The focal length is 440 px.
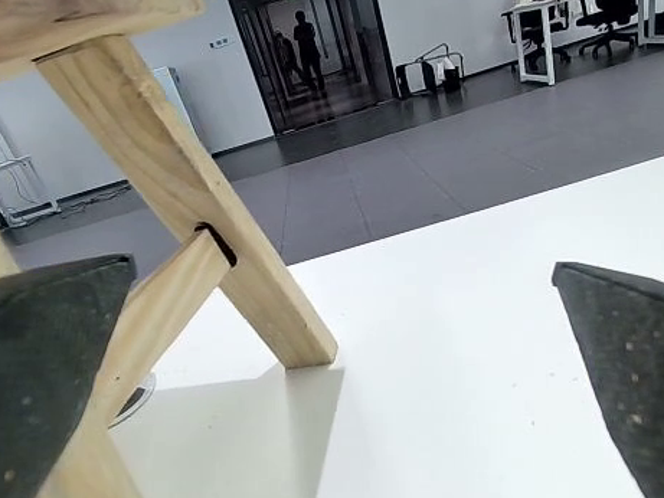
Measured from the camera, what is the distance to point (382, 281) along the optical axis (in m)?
0.346

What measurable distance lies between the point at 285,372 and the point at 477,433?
0.126 metres

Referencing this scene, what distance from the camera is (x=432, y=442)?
0.205 m

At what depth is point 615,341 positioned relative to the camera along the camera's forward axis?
73 mm

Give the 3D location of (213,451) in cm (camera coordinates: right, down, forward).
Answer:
(-6.3, 10.9, 24.1)

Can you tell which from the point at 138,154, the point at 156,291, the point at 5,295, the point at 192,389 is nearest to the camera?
the point at 5,295

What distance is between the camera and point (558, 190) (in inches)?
15.90

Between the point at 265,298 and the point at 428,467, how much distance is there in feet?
0.401

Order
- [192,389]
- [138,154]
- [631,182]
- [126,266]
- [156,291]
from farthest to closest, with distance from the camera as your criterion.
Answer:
[631,182] → [192,389] → [138,154] → [156,291] → [126,266]

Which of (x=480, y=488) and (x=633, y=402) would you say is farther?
(x=480, y=488)

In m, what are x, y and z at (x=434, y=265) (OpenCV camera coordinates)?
(0.082, 0.013, 0.348)

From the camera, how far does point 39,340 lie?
70 mm

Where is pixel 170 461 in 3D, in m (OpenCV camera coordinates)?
(-0.087, 0.115, 0.244)

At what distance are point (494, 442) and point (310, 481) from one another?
8.6cm

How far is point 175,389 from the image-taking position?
0.301 meters

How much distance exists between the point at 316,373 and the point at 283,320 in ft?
0.133

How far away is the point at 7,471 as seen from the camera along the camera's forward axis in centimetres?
6.3

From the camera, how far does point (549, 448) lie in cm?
18.5

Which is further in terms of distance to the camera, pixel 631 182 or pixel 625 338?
pixel 631 182

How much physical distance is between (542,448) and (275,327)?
0.154m

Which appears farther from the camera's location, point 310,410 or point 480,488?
point 310,410

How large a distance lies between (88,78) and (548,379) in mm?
256

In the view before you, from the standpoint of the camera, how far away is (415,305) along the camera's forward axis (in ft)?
0.993
